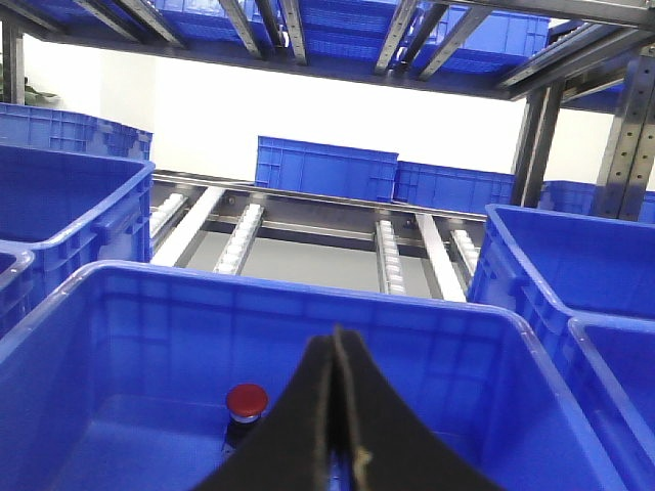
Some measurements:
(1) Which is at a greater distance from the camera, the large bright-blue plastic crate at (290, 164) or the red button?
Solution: The large bright-blue plastic crate.
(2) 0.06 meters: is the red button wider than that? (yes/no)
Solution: No.
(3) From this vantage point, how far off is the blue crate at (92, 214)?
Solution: 0.595 meters.
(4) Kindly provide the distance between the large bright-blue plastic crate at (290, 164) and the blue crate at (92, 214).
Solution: 0.962 meters.
